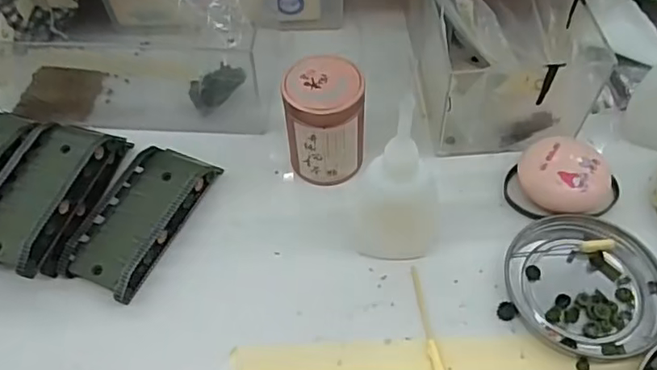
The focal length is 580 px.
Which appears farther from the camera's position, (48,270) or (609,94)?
(609,94)

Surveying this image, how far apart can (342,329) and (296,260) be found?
4.7 centimetres

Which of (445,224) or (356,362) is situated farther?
(445,224)

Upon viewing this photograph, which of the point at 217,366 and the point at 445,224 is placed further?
the point at 445,224

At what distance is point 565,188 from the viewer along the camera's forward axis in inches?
12.35

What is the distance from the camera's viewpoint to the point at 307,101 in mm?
302

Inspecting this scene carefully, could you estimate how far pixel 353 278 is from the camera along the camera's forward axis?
0.312m

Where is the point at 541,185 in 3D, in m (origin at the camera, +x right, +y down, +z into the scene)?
(0.118, 0.000, 0.319)

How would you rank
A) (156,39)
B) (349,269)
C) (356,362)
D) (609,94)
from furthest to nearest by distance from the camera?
(156,39), (609,94), (349,269), (356,362)

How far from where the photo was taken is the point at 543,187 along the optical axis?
1.045 ft

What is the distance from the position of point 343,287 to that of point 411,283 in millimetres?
36

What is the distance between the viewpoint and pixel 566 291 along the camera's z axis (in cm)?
30.0

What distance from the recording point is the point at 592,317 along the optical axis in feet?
0.950

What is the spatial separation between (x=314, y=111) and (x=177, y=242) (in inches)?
4.28

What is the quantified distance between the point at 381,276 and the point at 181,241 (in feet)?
0.376

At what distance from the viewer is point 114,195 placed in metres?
0.329

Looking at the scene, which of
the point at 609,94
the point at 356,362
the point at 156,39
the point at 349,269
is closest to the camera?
the point at 356,362

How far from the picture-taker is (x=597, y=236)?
31.9 centimetres

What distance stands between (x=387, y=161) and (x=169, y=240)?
13.5 centimetres

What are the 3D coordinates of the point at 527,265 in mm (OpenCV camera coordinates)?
(107, 43, 311)

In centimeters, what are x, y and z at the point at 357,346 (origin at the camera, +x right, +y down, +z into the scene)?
(1.5, 8.1, 28.9)

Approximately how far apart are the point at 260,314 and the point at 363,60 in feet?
0.649

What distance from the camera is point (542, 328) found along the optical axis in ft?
0.945
